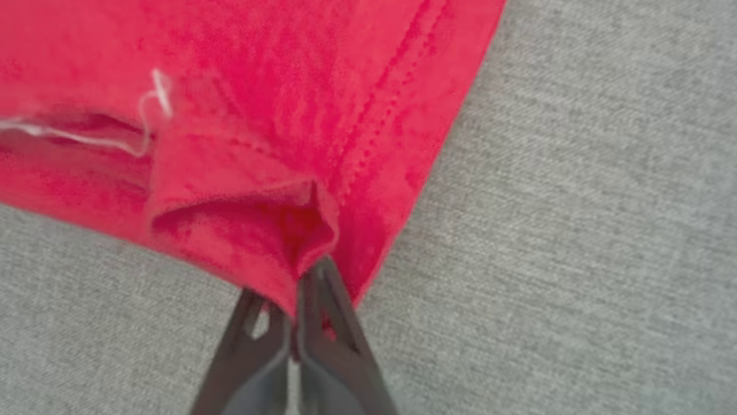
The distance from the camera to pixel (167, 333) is 14 centimetres.
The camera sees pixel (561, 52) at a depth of 14 centimetres.
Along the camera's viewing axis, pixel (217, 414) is 7 centimetres out.
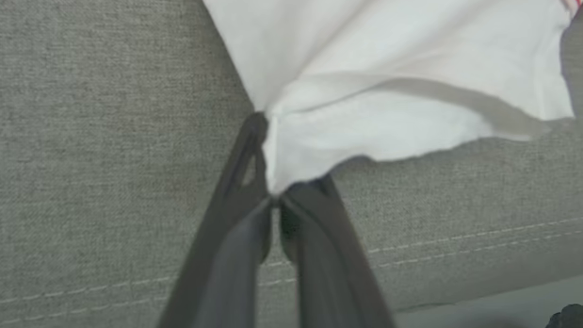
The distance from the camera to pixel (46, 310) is 14 centimetres.
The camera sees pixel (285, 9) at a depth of 15 centimetres.
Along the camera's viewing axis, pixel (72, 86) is 14 centimetres out.
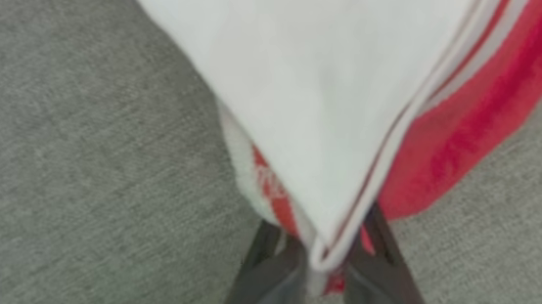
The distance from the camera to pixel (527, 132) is 12 centimetres.
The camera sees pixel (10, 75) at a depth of 11 centimetres.
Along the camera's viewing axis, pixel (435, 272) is 12 centimetres out.
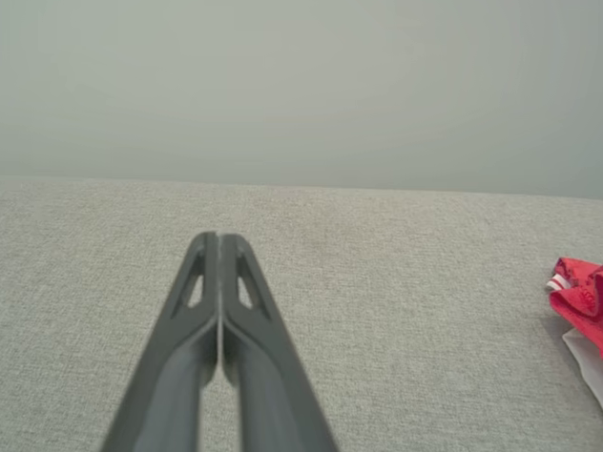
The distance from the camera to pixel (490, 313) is 33 centimetres.
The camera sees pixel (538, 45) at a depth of 63 centimetres.
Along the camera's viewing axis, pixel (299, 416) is 7 centimetres out.
